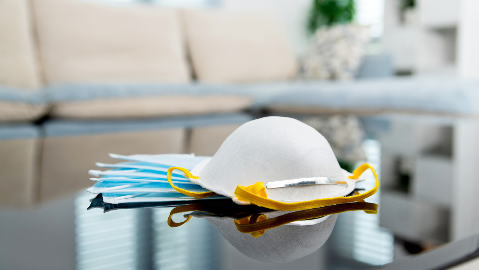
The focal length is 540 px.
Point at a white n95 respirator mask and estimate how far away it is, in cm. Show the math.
Location: (276, 168)
Edges: (169, 168), (376, 175)
Span in the image = sqrt((376 - 169)^2 + (175 - 168)^2) = 207 px
Physical span: about 16.9 cm
Depth = focal length * physical span / span in the image = 540 * 16.9 / 207 = 44.1 cm
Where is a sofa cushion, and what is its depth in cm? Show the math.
Location: (144, 99)
Edges: (52, 101), (252, 99)
Span in the image = sqrt((252 - 52)^2 + (101 - 99)^2) = 200 px
Physical span: about 73.6 cm
Depth = focal length * physical span / span in the image = 540 * 73.6 / 200 = 198.7 cm
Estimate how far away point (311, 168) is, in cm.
44.0
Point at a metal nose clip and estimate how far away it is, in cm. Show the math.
Location: (304, 181)
Edges: (266, 183), (345, 181)
Span in the image = sqrt((345 - 266)^2 + (183 - 181)^2) = 79 px
Physical span: about 6.2 cm
Depth = focal length * physical span / span in the image = 540 * 6.2 / 79 = 42.4 cm
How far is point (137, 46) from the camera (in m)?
2.682
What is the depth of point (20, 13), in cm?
238.6
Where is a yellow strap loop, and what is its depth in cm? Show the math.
Location: (305, 204)
Edges: (237, 197), (378, 187)
Span in the image = sqrt((378 - 237)^2 + (197 - 187)^2) = 141 px
Physical span: about 10.9 cm
Depth = focal length * physical span / span in the image = 540 * 10.9 / 141 = 41.7 cm
